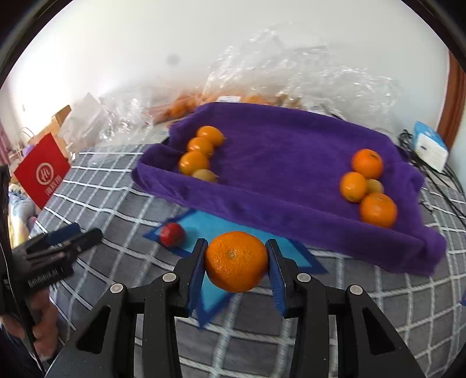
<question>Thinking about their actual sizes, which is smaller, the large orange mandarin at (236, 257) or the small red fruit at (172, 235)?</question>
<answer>small red fruit</answer>
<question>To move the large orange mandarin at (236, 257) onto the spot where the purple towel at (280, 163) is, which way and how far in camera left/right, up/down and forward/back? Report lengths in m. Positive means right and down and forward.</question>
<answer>[0.054, -0.076, 0.123]</answer>
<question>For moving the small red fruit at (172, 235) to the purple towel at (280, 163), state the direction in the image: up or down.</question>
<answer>up</answer>
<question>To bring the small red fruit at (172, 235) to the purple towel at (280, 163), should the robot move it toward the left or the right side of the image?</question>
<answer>right</answer>
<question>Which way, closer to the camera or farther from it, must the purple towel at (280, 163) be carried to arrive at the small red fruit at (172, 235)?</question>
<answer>closer</answer>
